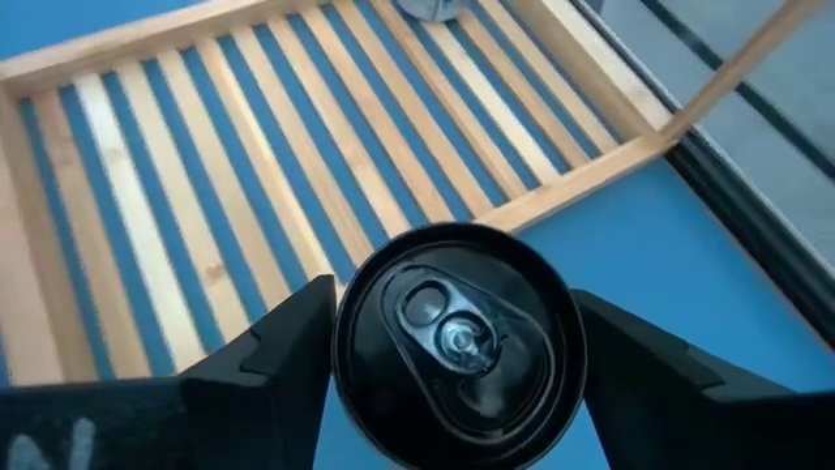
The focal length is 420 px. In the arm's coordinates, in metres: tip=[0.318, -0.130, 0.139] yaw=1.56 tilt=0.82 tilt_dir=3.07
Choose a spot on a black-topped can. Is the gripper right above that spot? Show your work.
Black-topped can: at (457, 342)
Where the gripper would land: (466, 308)
Error right in the image ≈ -0.004 m
Error up in the image ≈ -0.012 m
Image right, in the arm's axes = (cos(yaw), sin(yaw)) = (cos(1.56), sin(1.56)) = (0.011, 1.000)
Image up, in the arm's axes = (-sin(yaw), cos(yaw)) = (-1.000, 0.011)
Move = error right × image right + error up × image up = -0.004 × (0.011, 1.000) + (-0.012) × (-1.000, 0.011) = (0.012, -0.004) m
New position = tip + move = (0.318, -0.130) + (0.012, -0.004) = (0.330, -0.134) m
Length of the move = √(0.012² + (-0.004)²) = 0.013 m
Lined up (within 0.02 m)? 0.013 < 0.02, so yes
